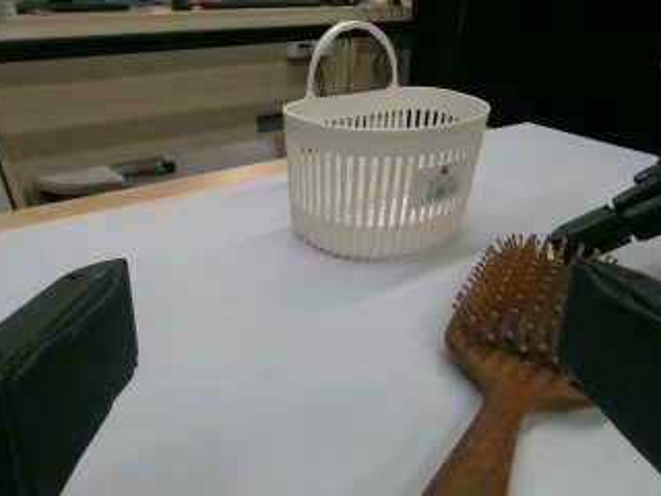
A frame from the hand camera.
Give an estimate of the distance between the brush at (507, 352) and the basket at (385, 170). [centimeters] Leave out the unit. 13.4
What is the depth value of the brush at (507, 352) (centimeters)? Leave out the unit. 23.4
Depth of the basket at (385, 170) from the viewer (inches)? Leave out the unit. 11.8
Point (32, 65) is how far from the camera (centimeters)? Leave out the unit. 111.2
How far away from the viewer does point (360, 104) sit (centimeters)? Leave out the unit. 38.9
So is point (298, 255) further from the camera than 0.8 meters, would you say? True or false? false
